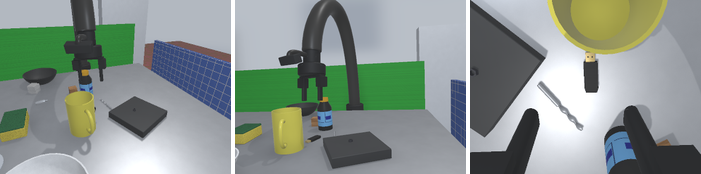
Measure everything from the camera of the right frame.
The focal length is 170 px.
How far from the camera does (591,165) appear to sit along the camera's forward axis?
0.276 m

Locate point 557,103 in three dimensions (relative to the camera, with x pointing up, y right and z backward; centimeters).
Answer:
(-2.1, -3.8, -23.8)

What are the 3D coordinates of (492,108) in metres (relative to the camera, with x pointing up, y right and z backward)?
(-0.027, -0.119, -0.226)

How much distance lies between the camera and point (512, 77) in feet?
0.693

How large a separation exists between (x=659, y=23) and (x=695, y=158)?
0.582 ft

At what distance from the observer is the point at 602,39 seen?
0.210m

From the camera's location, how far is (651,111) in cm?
24.4

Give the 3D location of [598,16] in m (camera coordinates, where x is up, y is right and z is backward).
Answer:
(0.084, 0.015, -0.202)

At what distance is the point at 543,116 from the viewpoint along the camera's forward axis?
0.252 meters

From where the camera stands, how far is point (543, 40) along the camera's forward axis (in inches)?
8.57

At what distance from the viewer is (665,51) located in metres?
0.216

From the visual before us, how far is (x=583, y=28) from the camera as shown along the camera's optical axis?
8.16 inches

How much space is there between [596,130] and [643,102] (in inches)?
3.08

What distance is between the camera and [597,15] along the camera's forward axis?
0.201 metres
